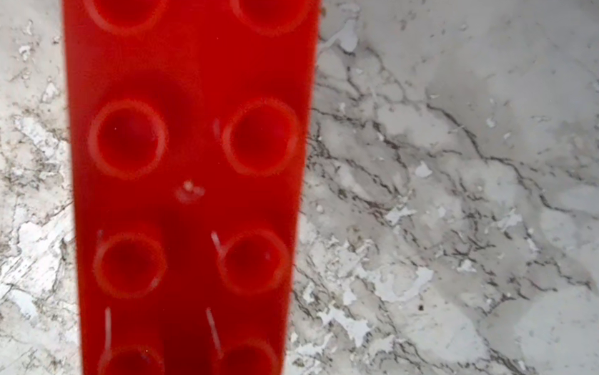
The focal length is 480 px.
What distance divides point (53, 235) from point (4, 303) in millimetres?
35

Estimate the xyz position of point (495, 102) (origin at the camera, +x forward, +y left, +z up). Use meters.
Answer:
(0.218, -0.073, 0.032)

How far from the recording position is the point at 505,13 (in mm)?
206

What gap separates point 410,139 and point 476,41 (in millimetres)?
41

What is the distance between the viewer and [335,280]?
222 mm

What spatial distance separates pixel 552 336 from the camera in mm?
272

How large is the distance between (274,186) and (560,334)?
249mm

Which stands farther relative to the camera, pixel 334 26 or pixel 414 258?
pixel 414 258

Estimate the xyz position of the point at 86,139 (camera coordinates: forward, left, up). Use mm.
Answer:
(54, 26, 5)

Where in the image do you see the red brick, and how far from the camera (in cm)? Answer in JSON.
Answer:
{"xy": [191, 142], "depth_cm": 5.8}

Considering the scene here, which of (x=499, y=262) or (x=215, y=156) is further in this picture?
(x=499, y=262)

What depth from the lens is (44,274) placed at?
0.577ft

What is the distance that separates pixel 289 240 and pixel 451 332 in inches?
8.00

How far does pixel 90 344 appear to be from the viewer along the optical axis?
0.06 meters

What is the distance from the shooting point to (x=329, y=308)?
0.23m

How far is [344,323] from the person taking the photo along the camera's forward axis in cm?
23.1

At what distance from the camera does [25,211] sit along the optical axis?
16.5 centimetres

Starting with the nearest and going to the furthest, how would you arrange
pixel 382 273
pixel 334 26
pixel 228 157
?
pixel 228 157, pixel 334 26, pixel 382 273
